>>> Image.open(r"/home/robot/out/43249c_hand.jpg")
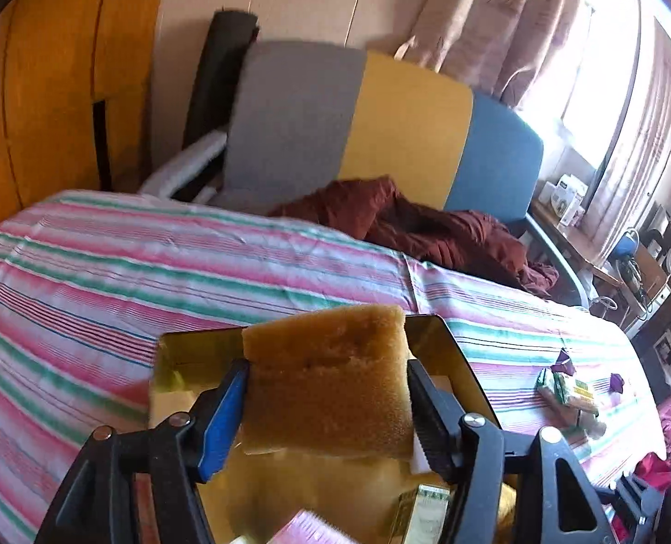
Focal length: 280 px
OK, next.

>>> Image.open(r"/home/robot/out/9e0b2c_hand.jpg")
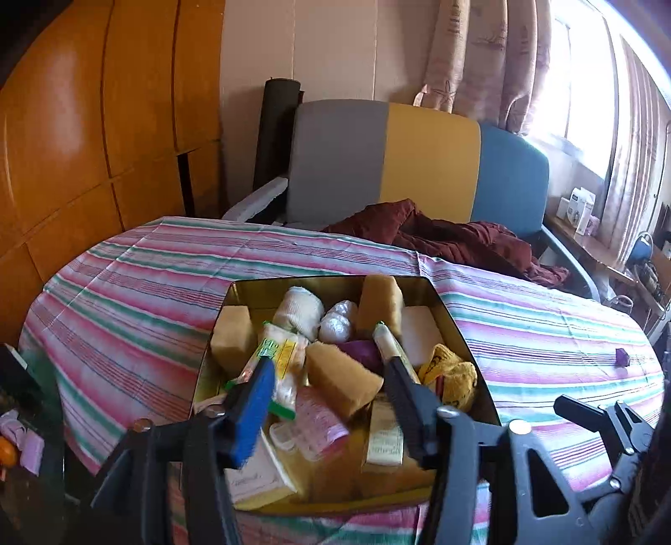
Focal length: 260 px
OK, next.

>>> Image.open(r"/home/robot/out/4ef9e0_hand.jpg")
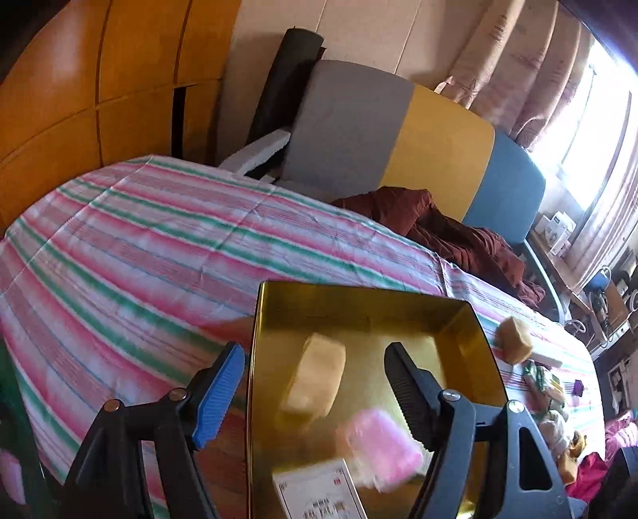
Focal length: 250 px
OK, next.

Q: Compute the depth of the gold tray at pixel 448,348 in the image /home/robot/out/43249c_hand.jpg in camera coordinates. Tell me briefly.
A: The camera is 26.3 cm from the gold tray at pixel 448,348 in the image /home/robot/out/43249c_hand.jpg.
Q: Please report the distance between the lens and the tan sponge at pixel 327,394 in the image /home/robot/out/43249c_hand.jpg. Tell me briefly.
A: Roughly 9.3 cm.
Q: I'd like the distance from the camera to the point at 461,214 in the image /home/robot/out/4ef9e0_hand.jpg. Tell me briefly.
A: I'd say 82.9 cm.
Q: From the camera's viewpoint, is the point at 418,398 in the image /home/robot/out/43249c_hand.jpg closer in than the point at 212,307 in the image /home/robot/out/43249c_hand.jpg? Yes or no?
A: Yes
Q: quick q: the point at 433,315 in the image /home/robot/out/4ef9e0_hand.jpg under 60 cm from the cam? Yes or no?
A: Yes
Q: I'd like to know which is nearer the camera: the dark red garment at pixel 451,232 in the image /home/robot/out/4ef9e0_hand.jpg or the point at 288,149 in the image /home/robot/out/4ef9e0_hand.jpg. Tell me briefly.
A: The dark red garment at pixel 451,232 in the image /home/robot/out/4ef9e0_hand.jpg.
